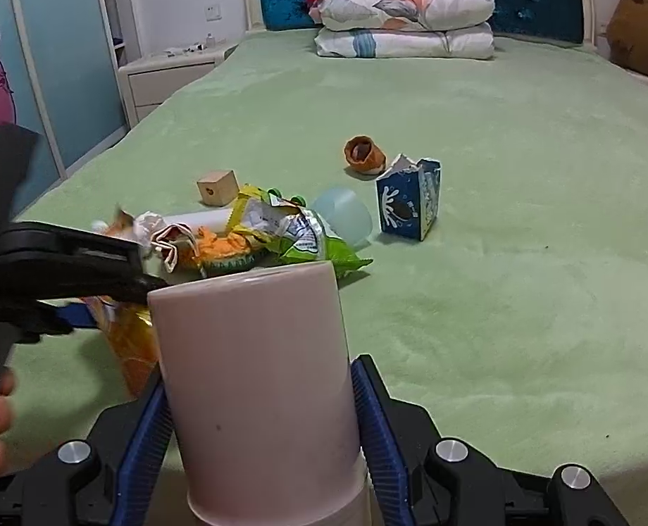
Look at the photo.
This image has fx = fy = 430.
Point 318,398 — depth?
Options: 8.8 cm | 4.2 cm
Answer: 8.8 cm
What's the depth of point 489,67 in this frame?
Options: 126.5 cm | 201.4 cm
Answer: 126.5 cm
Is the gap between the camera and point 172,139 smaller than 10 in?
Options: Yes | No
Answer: No
